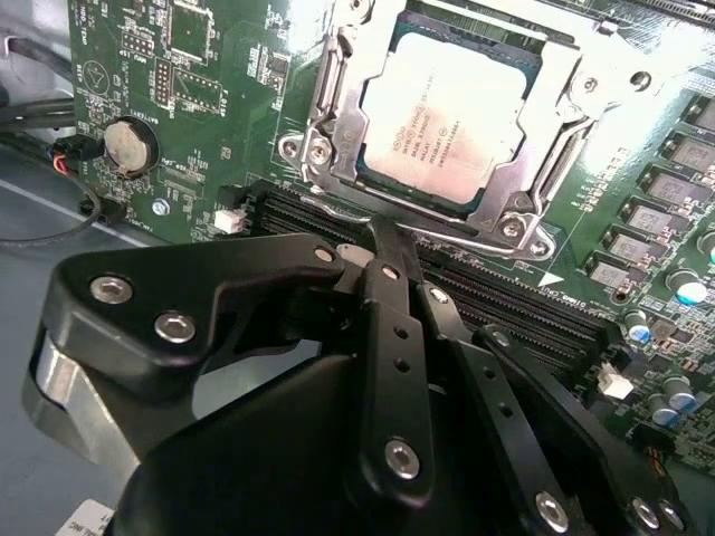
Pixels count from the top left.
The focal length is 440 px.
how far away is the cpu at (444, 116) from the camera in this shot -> 13.4 cm
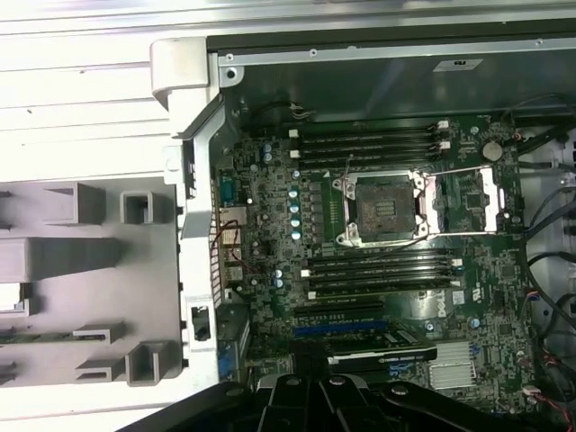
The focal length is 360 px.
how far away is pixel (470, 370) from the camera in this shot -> 35.0 cm
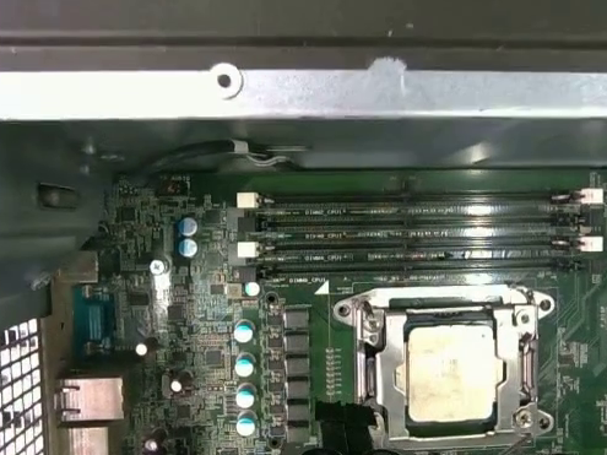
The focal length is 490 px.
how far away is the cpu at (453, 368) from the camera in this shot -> 21.6 cm
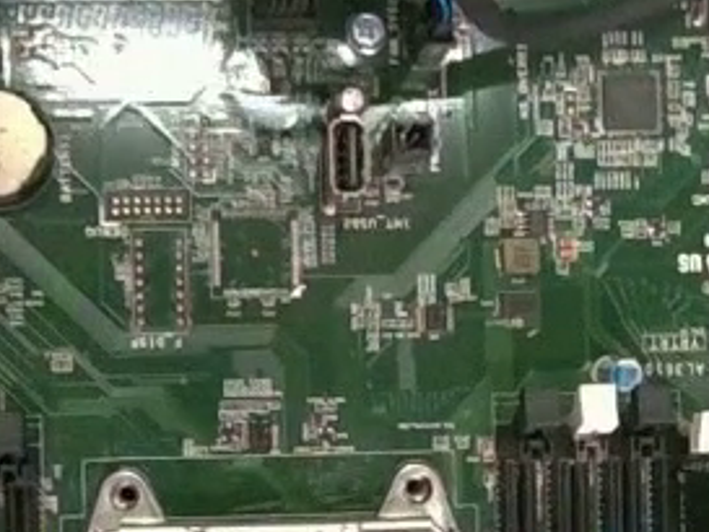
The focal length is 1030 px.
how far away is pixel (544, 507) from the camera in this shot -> 20.0 cm
